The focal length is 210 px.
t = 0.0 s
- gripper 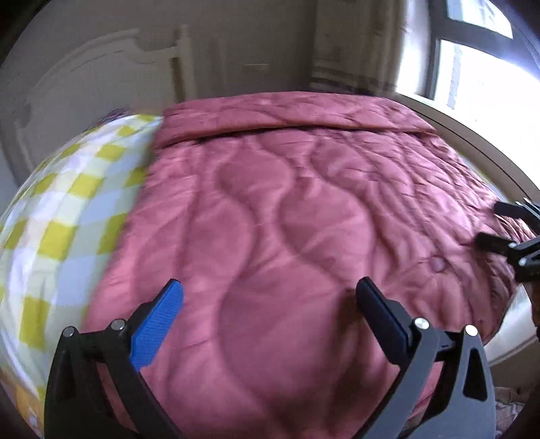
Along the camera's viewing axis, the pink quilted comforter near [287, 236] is 13.8cm out.
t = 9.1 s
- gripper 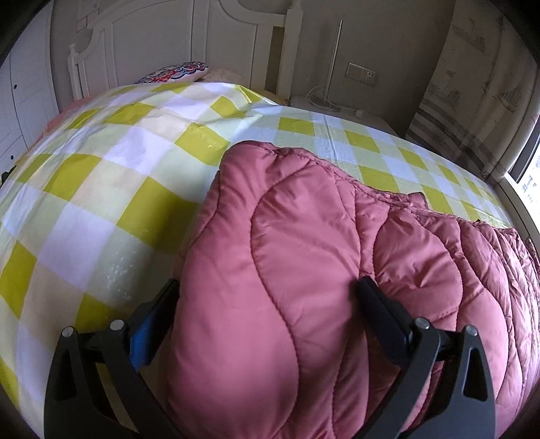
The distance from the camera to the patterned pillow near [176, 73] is 62.0cm.
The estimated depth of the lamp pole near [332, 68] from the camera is 79.9cm.
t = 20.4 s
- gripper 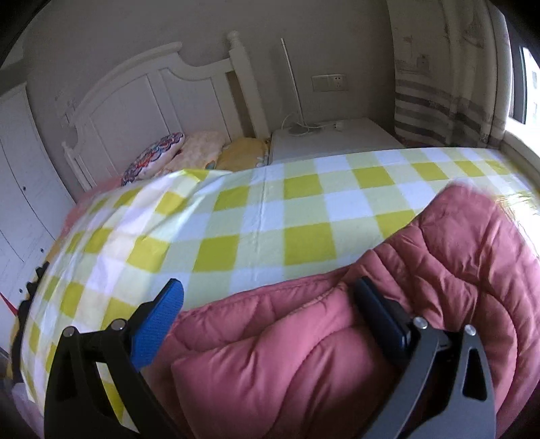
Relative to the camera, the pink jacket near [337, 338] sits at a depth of 8.4cm.
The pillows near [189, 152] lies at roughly 86.3cm from the camera.
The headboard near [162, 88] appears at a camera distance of 84.9cm.
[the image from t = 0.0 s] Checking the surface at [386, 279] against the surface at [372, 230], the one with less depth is the surface at [386, 279].
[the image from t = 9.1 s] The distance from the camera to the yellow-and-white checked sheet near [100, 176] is 14.0cm.
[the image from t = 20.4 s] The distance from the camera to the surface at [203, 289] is 22.3cm.
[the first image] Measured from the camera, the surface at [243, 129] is 24.5cm away.
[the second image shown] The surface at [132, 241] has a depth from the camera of 13.6cm.
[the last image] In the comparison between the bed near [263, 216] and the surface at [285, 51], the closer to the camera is the bed near [263, 216].
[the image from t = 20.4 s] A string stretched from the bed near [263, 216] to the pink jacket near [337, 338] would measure 22.1cm.
